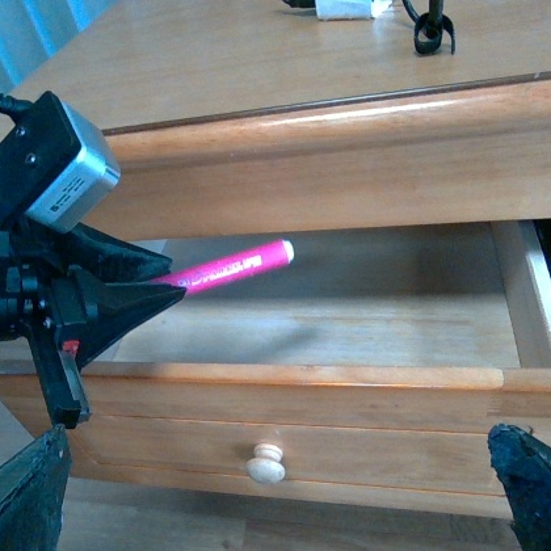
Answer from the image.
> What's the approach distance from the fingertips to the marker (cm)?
Around 20.7 centimetres to go.
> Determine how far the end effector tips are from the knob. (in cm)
approx 22.3 centimetres
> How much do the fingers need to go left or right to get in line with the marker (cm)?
My estimate is 0.9 centimetres to the left.
